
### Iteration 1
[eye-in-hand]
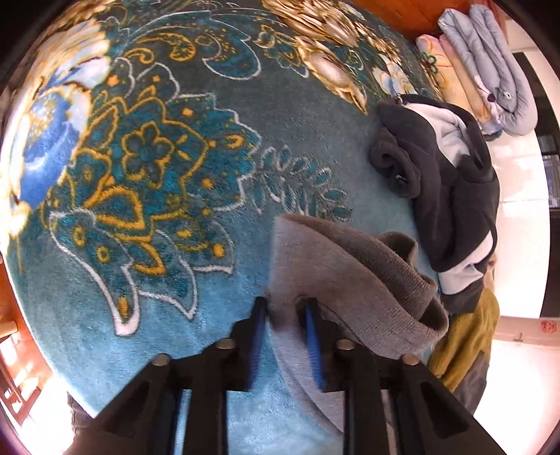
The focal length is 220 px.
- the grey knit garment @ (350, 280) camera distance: 0.106 m

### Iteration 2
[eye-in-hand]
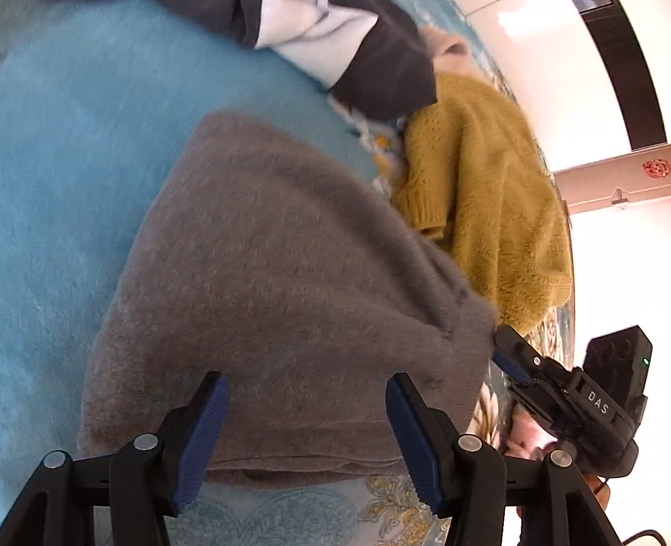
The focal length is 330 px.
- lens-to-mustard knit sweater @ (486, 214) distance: 0.271 m
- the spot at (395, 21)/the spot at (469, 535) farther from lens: the spot at (395, 21)
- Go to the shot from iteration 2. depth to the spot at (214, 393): 0.094 m

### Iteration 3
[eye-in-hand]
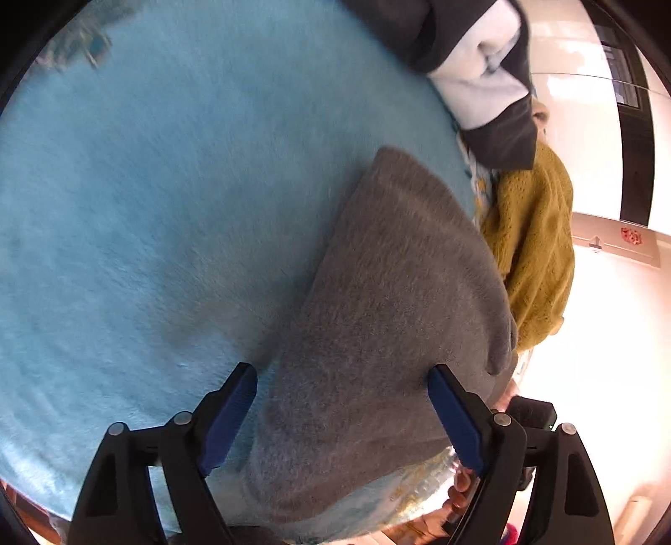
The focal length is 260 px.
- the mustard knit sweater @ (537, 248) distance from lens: 0.262 m
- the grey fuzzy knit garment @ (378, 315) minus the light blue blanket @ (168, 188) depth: 0.036 m
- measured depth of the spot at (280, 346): 0.121 m

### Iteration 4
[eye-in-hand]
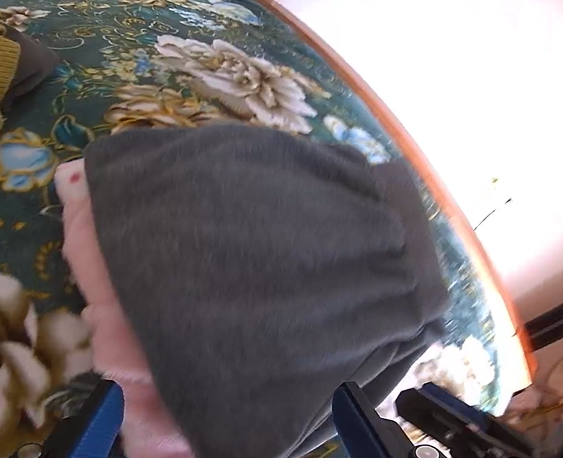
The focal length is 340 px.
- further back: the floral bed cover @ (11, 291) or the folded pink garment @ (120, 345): the floral bed cover
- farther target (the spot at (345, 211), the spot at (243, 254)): the spot at (345, 211)
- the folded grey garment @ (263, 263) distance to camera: 0.148 m
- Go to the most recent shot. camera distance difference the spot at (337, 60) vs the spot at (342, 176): 0.701 m
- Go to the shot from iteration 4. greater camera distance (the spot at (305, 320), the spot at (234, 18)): the spot at (234, 18)
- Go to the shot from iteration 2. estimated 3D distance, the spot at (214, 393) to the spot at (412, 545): 0.299 m
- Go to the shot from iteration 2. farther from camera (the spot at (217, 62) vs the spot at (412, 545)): the spot at (412, 545)
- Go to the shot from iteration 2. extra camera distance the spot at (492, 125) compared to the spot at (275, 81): 0.094 m
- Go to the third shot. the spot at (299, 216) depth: 0.115 m
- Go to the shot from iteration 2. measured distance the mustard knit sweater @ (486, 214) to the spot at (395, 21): 0.193 m
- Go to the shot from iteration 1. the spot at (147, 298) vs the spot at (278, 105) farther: the spot at (278, 105)
